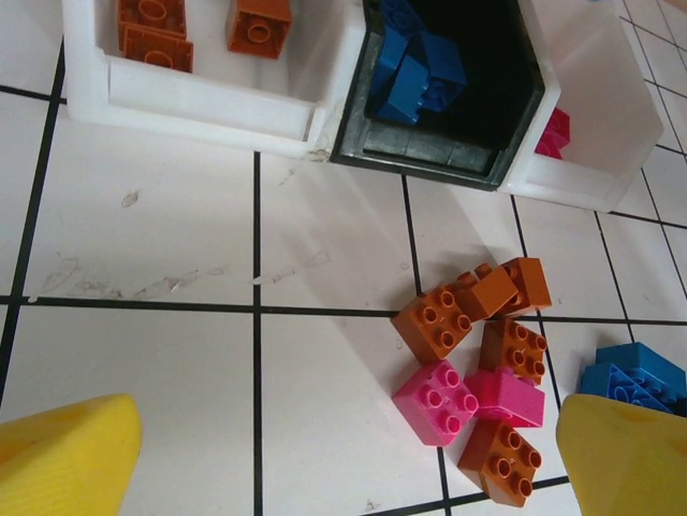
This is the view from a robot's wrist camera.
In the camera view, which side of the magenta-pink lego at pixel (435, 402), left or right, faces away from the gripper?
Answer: right
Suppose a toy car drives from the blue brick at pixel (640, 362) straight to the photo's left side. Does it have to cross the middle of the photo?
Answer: yes
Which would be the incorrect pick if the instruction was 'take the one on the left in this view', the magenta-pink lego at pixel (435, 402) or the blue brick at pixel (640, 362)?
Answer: the blue brick
